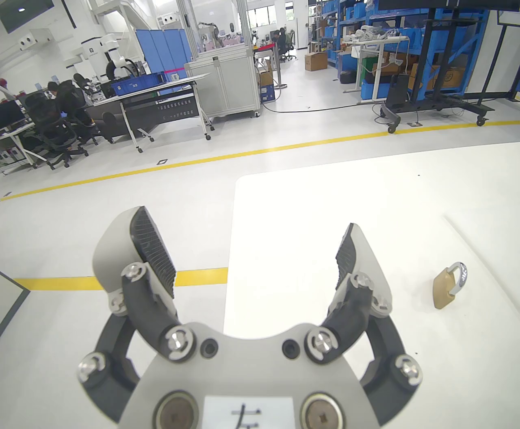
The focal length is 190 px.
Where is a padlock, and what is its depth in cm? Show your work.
Position in the image: (447, 289)
Edge pixels: (438, 274), (457, 293)
Apparent span = √((457 - 438)² + (293 - 274)²) = 27 px
True span ≈ 3.2 cm
Depth = focal length × true span / apparent span = 190 × 3.2 / 27 = 22.5 cm
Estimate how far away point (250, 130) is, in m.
2.77
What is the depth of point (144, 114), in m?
2.79
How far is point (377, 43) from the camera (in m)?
2.32
